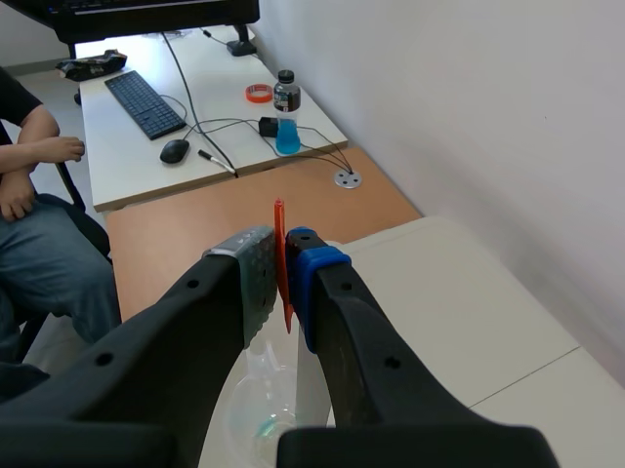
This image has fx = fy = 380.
Input: which is deeper the spot at pixel column 49, row 391 or the spot at pixel column 86, row 102
Output: The spot at pixel column 86, row 102.
Input: which is deeper the spot at pixel column 578, row 71 or the spot at pixel column 47, row 330
Output: The spot at pixel column 47, row 330.
Input: which is deeper the spot at pixel column 524, row 137 or the spot at pixel column 469, row 134
Output: The spot at pixel column 469, row 134.
Input: What is the distance between the camera and the spot at pixel column 482, row 87? No need to be exact. Spell it out.
Output: Sixty-six centimetres.
Input: How far is the spot at pixel column 49, row 391 located from the spot at pixel column 469, row 134? No need to be exact. Spell it out.
Output: Seventy-eight centimetres.
